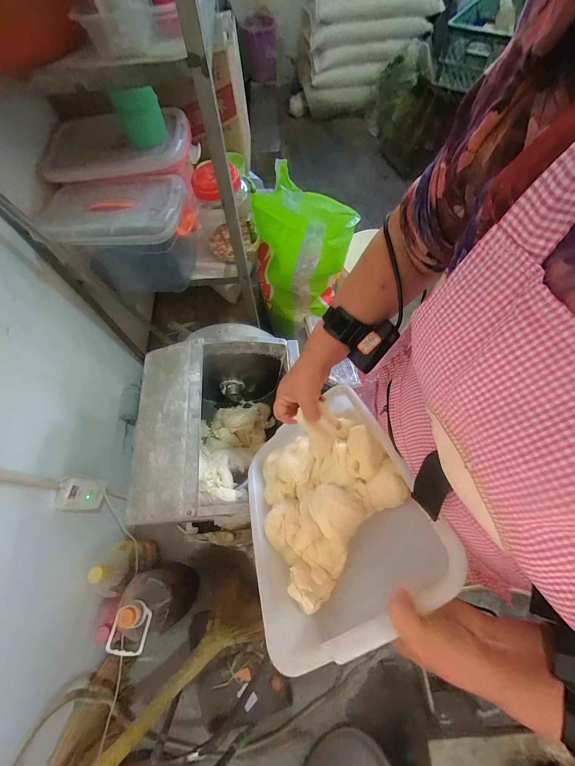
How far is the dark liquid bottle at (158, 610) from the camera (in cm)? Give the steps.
Opposite edges: (105, 650), (196, 571)
True size ~ 36.1 cm
Apparent size = sqrt((196 - 105)**2 + (650 - 571)**2) = 121 px
Focal length ~ 300 px
Distance from the camera = focal length * true size / apparent size = 300 * 36.1 / 121 = 89.5 cm
